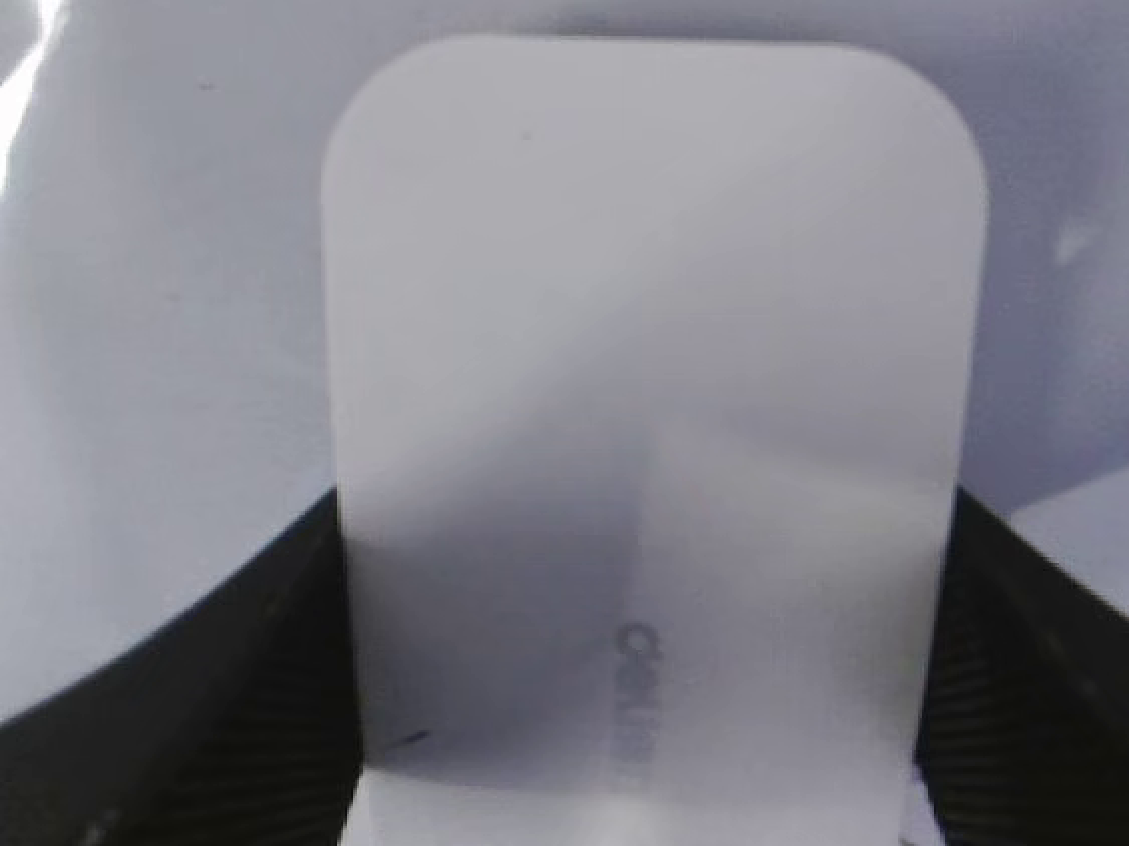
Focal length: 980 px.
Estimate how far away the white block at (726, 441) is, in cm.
9.5
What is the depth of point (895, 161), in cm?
9.0
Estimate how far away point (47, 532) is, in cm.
16.3
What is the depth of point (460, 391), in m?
0.096
